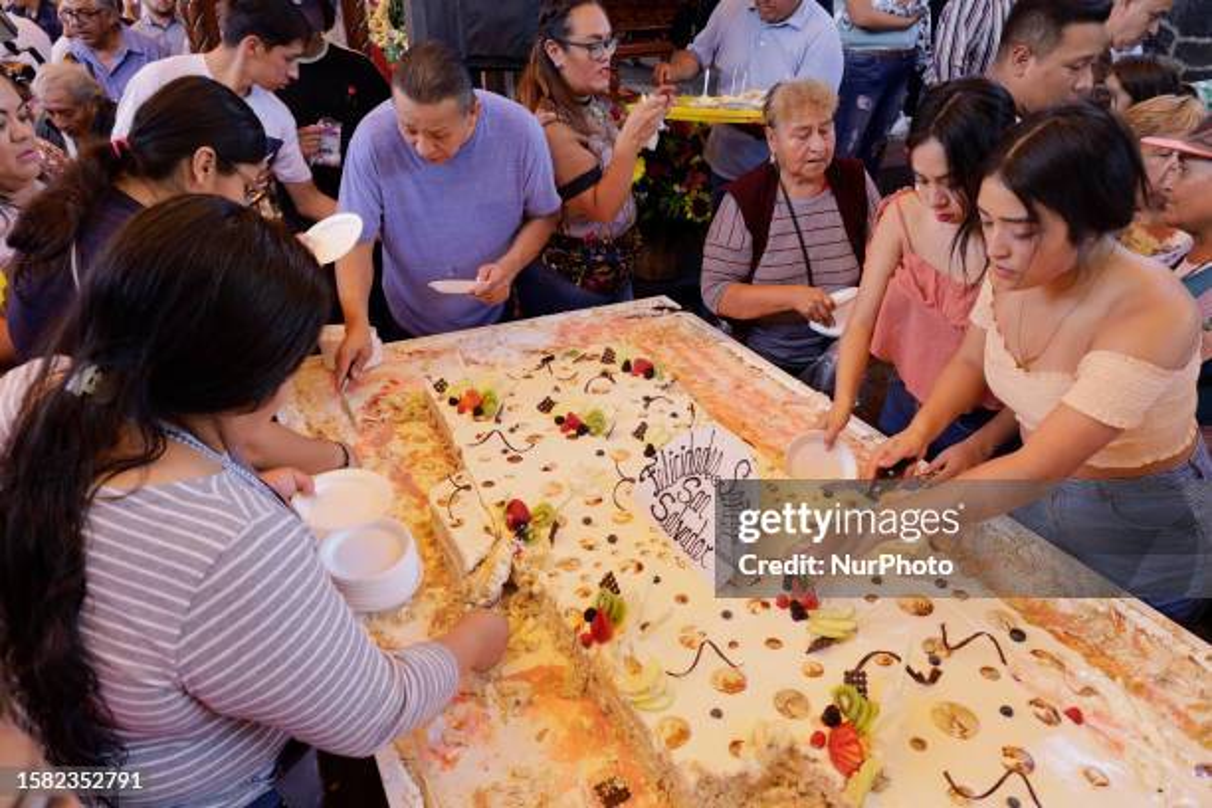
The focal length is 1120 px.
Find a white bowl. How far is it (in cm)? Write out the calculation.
Position in the image: (373, 565)
Edge pixels: (321, 545), (418, 583)
Size in the image = sqrt((418 - 321)**2 + (583 - 545)**2) = 104 px
Real size ~ 15.9 cm
Distance = focal length * real size / size in the image = 1120 * 15.9 / 104 = 171.2 cm
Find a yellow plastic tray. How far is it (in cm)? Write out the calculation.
Position in the image: (711, 113)
Edge pixels: (670, 109), (763, 119)
Size in the image = sqrt((763 - 670)**2 + (119 - 109)**2) = 94 px
Real size ~ 27.4 cm
Distance = focal length * real size / size in the image = 1120 * 27.4 / 94 = 326.5 cm
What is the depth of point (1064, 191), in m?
1.58
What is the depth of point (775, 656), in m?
1.58
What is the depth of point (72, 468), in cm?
124.4
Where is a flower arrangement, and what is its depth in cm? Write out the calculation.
Position in the image: (676, 179)
Edge pixels: (666, 224), (688, 123)
Size in the image = sqrt((688 - 666)**2 + (224 - 123)**2) = 103 px
Real size ~ 37.3 cm
Distance = focal length * real size / size in the image = 1120 * 37.3 / 103 = 405.6 cm
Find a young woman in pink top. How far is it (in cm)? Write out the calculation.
Position in the image: (1084, 369)
Edge pixels: (1036, 115), (1123, 587)
Size in the image = sqrt((1123 - 1036)**2 + (587 - 115)**2) = 480 px
Real size ~ 71.7 cm
Distance = focal length * real size / size in the image = 1120 * 71.7 / 480 = 167.3 cm
